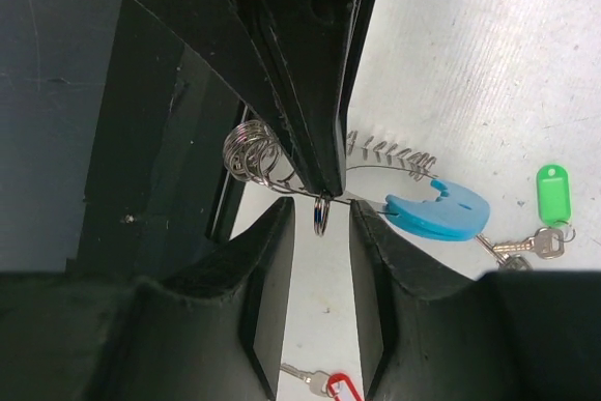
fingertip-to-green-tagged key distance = 24.1 cm
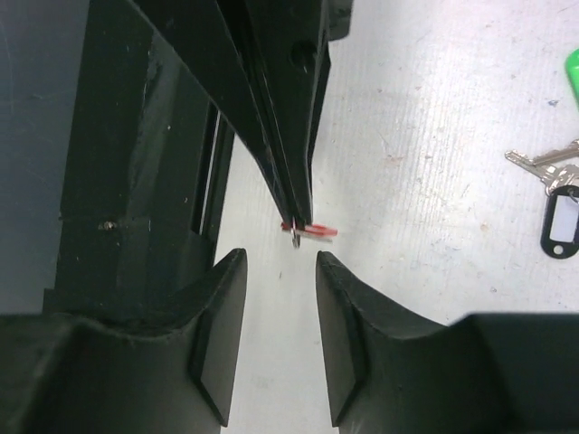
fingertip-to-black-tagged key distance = 20.1 cm
